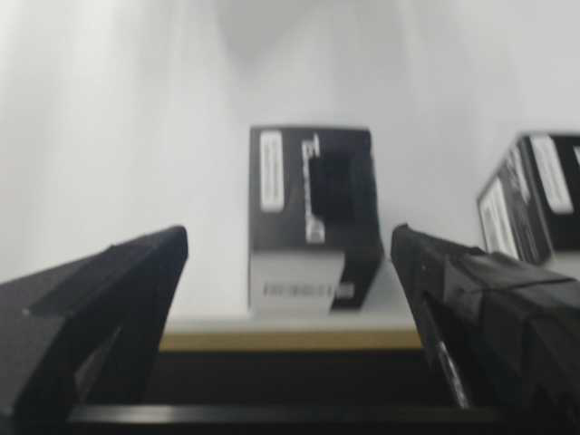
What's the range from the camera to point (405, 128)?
12.3 in
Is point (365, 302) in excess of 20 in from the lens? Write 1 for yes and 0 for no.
0
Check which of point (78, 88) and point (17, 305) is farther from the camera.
point (78, 88)
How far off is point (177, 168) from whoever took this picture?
11.5 in
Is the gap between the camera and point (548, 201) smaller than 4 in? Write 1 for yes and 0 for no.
0
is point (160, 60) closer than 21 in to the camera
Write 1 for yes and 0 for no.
1
